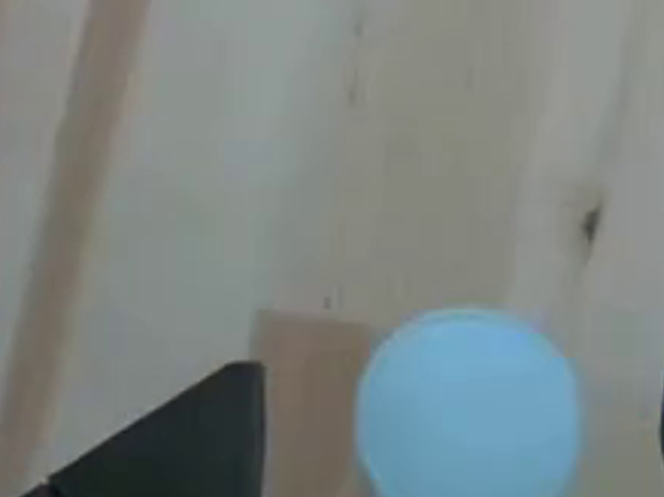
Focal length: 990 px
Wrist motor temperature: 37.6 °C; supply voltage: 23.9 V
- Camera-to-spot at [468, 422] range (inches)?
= 4
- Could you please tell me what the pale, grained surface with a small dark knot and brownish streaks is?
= It is a wooden surface.
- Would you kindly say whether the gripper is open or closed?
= The gripper is open.
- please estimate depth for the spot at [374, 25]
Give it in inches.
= 7
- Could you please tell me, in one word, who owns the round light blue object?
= Unknown
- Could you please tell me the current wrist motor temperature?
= The wrist motor temperature is 37.6 °C.
